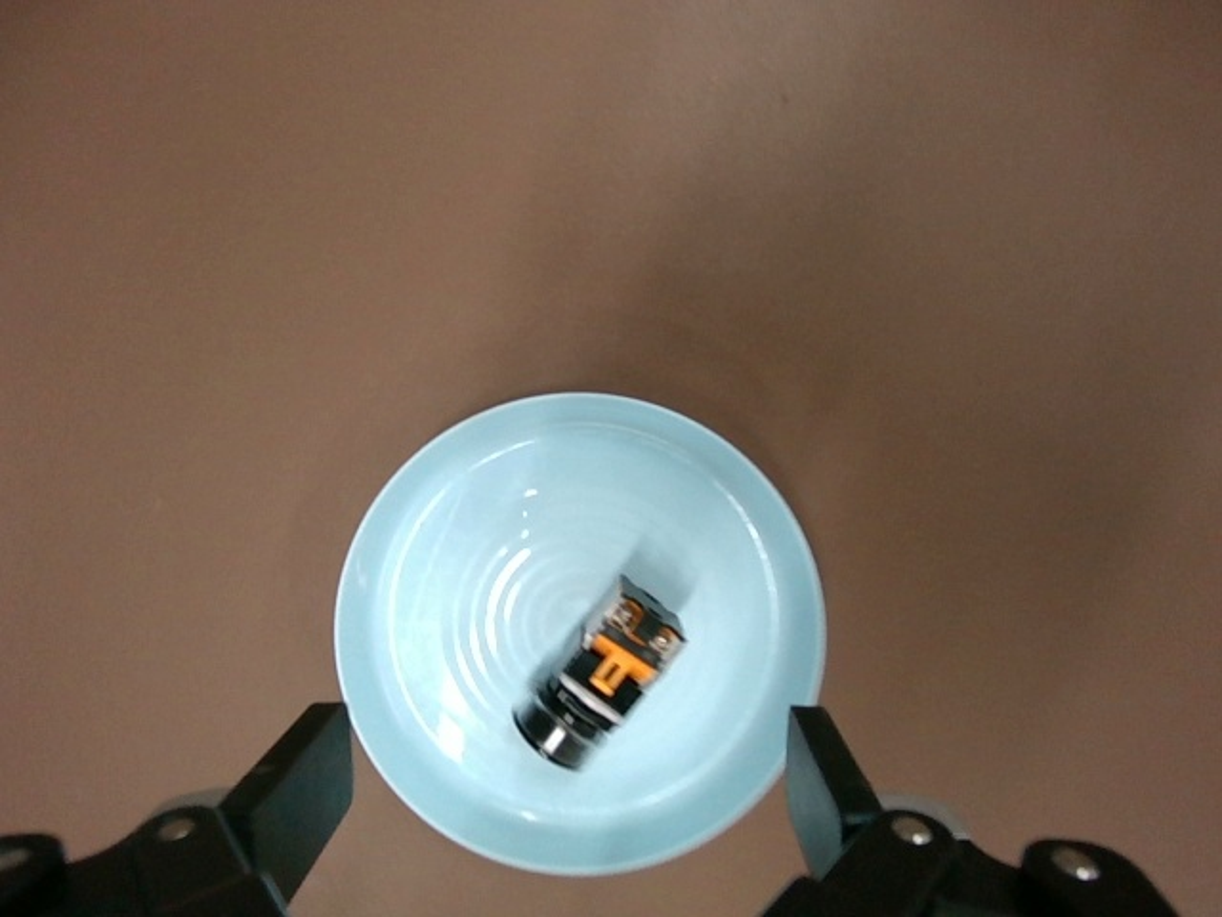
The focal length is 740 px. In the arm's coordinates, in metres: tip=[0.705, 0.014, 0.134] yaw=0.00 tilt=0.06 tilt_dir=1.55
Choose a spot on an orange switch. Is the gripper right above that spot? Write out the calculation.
Orange switch: pixel (602, 681)
Where the gripper would land: (588, 630)
Offset right in the image ~ 0.005 m
Offset up in the image ~ -0.017 m
Image right, in the arm's axes = (cos(yaw), sin(yaw)) = (cos(0.00), sin(0.00)) = (1.000, 0.000)
Image up, in the arm's axes = (-sin(yaw), cos(yaw)) = (0.000, 1.000)
Move = offset right * image right + offset up * image up = 0.005 * (1.000, 0.000) + (-0.017) * (0.000, 1.000) = (0.005, -0.017) m
New position = tip + move = (0.705, 0.014) + (0.005, -0.017) = (0.710, -0.003) m
Distance to move = sqrt(0.005**2 + (-0.017)**2) = 0.018 m
Lined up (within 0.02 m)? 0.018 < 0.02, so yes
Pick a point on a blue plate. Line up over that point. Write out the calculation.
Blue plate: pixel (411, 575)
Where the gripper would land: (588, 630)
Offset right in the image ~ -0.069 m
Offset up in the image ~ 0.017 m
Image right, in the arm's axes = (cos(yaw), sin(yaw)) = (cos(0.00), sin(0.00)) = (1.000, 0.000)
Image up, in the arm's axes = (-sin(yaw), cos(yaw)) = (0.000, 1.000)
Move = offset right * image right + offset up * image up = -0.069 * (1.000, 0.000) + 0.017 * (0.000, 1.000) = (-0.069, 0.017) m
New position = tip + move = (0.705, 0.014) + (-0.069, 0.017) = (0.636, 0.031) m
Distance to move = sqrt((-0.069)**2 + 0.017**2) = 0.071 m
Lined up before the move (within 0.02 m)? 0.071 >= 0.02, so no
